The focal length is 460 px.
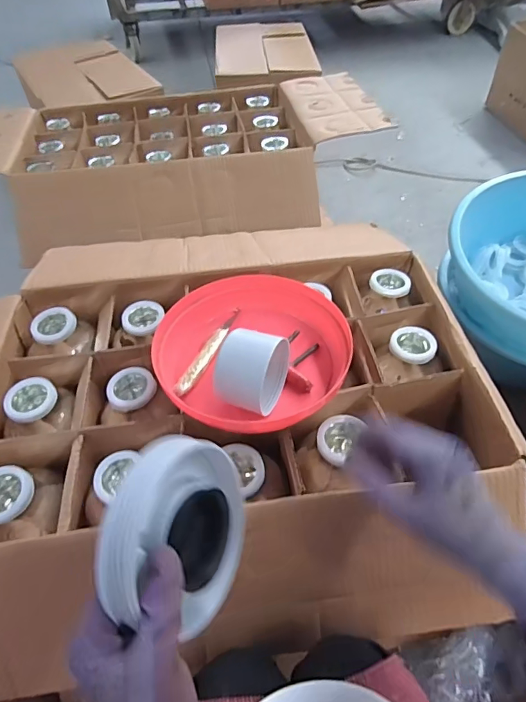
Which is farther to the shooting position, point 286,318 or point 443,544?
point 286,318

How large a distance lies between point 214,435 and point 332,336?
0.190 metres

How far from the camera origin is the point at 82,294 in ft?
2.240

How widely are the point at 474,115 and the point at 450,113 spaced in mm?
107

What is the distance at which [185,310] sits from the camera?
0.579 metres

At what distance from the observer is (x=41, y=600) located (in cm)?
49.5

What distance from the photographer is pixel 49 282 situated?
0.663 m

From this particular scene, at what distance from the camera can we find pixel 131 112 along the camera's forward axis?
3.620 ft

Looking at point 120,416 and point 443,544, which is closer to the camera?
point 443,544

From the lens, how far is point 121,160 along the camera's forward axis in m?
0.940

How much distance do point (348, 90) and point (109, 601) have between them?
110.1 cm

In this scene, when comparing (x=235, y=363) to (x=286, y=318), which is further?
(x=286, y=318)

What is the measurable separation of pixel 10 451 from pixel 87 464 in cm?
9.4

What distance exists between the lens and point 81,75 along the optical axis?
5.653 feet

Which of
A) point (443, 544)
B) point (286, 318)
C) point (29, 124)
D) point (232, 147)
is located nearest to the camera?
point (443, 544)

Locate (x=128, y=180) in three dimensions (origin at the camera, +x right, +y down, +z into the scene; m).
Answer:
(-0.247, -0.314, 0.856)

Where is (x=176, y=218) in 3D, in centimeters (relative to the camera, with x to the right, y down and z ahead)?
(-16.4, -25.4, 88.6)

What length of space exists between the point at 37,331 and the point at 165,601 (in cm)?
46.3

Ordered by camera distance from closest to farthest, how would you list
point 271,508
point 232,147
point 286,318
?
point 271,508
point 286,318
point 232,147

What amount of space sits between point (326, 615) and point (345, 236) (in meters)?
0.575

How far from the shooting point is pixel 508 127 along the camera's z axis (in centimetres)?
205.9

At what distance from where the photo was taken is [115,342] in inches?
26.83

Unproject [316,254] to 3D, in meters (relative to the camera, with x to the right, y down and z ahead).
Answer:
(0.085, -0.154, 0.739)
